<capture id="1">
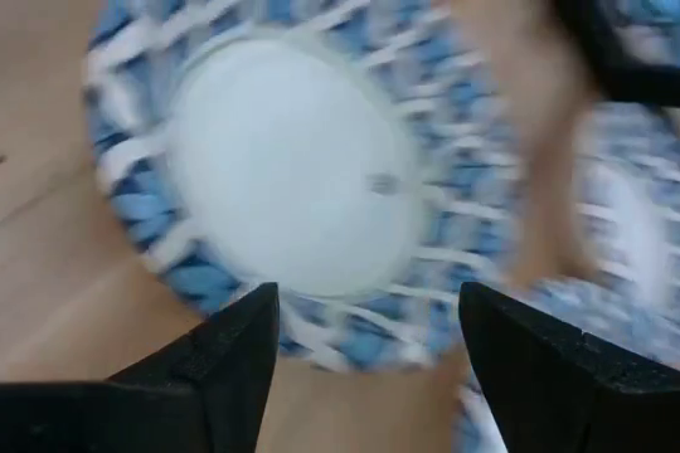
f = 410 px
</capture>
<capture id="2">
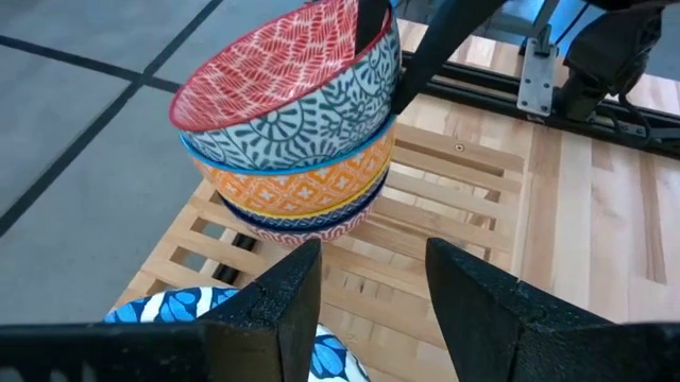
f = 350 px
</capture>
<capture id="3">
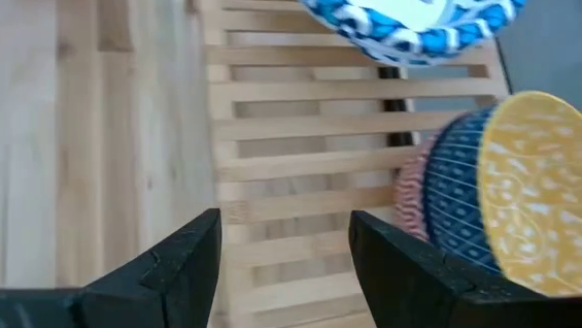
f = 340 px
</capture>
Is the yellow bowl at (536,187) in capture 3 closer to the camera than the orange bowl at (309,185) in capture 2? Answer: no
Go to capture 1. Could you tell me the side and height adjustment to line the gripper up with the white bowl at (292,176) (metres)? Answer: left by 0.029 metres, up by 0.014 metres
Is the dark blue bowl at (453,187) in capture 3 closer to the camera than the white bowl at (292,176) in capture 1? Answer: yes
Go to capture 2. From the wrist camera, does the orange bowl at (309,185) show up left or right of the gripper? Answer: left
